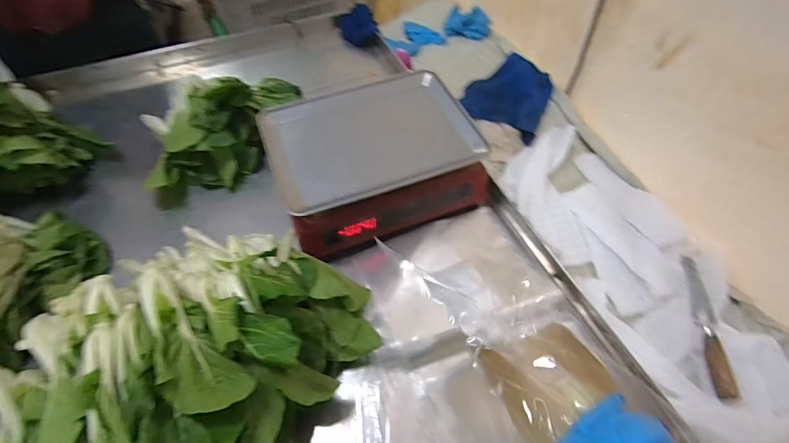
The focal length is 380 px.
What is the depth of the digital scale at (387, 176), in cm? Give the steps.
Edge pixels: (281, 197), (476, 125)
Actual size ~ 36.1 cm
Size in the image = sqrt((476 - 281)**2 + (197 - 125)**2) = 208 px
Depth = focal length * actual size / size in the image = 380 * 36.1 / 208 = 66.0 cm
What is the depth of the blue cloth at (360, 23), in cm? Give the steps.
Edge pixels: (354, 5), (370, 46)
Actual size ~ 11.6 cm
Size in the image = sqrt((370 - 354)**2 + (46 - 5)**2) = 44 px
Depth = focal length * actual size / size in the image = 380 * 11.6 / 44 = 100.2 cm
